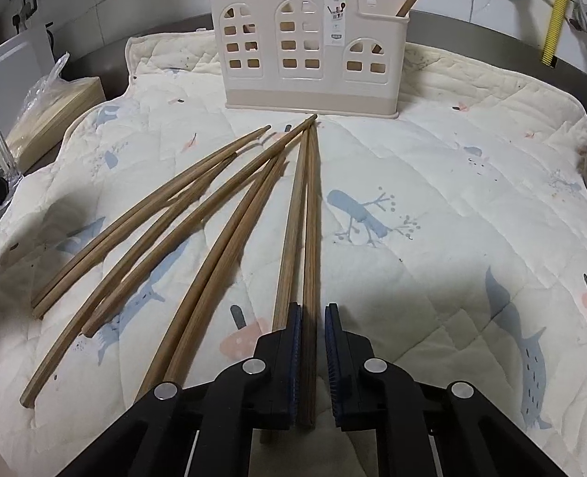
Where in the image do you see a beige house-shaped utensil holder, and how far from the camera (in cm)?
[305,50], 22.3 cm

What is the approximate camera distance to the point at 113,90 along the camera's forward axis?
0.446 m

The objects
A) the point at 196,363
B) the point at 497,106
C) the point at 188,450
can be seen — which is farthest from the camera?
the point at 497,106

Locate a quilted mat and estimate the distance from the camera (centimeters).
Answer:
(449, 213), 16.5 centimeters

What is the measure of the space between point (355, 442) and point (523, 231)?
17.0 cm

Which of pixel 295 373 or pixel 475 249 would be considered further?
pixel 475 249

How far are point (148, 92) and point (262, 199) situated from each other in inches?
13.56

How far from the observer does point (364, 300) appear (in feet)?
0.428

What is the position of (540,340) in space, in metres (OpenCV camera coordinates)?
(0.128, 0.053, 0.099)

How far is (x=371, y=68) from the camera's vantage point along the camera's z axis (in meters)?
0.224

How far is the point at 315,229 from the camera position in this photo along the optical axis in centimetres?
16.0

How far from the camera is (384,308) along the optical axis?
0.127m

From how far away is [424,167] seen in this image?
0.199 m

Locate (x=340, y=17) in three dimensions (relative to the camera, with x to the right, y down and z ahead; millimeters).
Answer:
(38, -191, 190)

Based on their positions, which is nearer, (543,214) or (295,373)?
(295,373)

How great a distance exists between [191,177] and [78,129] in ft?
0.929

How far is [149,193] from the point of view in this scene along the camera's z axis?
202 mm

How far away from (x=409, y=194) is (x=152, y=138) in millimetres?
258

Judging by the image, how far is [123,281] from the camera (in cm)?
14.4
